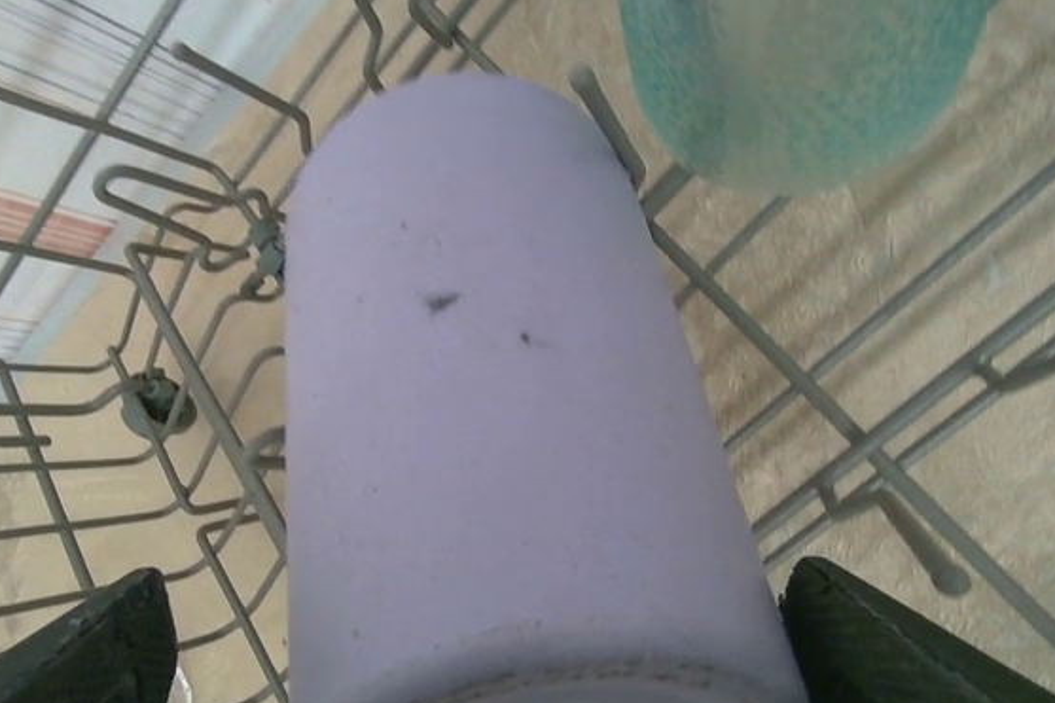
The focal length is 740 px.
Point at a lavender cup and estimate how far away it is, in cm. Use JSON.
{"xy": [491, 465], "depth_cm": 8.5}
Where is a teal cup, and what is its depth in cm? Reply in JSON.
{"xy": [794, 27], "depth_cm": 12.5}
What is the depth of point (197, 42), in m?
0.389
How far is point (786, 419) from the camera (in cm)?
22.2
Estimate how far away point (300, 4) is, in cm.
38.4
